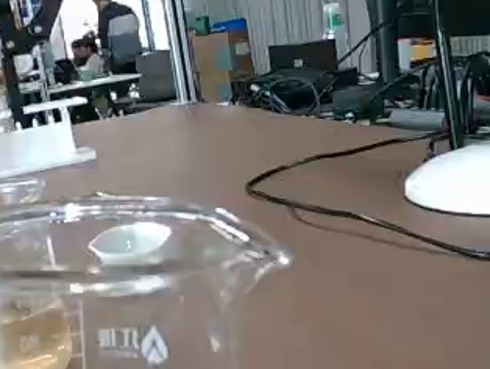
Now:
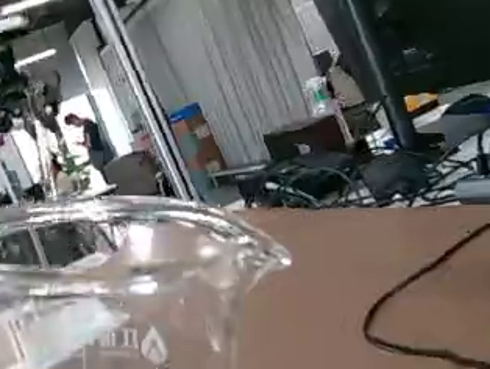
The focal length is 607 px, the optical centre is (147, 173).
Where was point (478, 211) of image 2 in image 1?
[393, 132]
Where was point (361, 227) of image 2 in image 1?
[304, 129]
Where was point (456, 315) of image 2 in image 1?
[319, 186]
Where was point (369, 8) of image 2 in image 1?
out of view
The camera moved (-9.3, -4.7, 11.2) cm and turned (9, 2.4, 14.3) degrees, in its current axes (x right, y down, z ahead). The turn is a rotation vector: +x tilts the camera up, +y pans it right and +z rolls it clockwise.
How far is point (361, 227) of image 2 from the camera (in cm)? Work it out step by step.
Same point in image 1: (304, 129)
Lens distortion: small
Corrected for the turn = (304, 129) rotated by (-9, -2.4, -14.3) degrees = (273, 190)
Disparity in x = 273 − 361 = -88 px
Pixels from centre = 273 − 147 = 126 px
Depth = (focal length × move right − pixels from centre × move ahead) ÷ disparity = (607 × (-9.3) − 126 × 11.2) ÷ (-88) = (-5645.1 − 1411.2) ÷ (-88) = -7056.3 ÷ (-88) = 80.2 cm
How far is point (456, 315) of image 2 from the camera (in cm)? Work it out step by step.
Same point in image 1: (319, 186)
Lens distortion: small
Corrected for the turn = (319, 186) rotated by (-9, -2.4, -14.3) degrees = (303, 241)
Disparity in x = 303 − 456 = -153 px
Pixels from centre = 303 − 147 = 156 px
Depth = (focal length × move right − pixels from centre × move ahead) ÷ disparity = (607 × (-9.3) − 156 × 11.2) ÷ (-153) = (-5645.1 − 1747.2) ÷ (-153) = -7392.3 ÷ (-153) = 48.3 cm
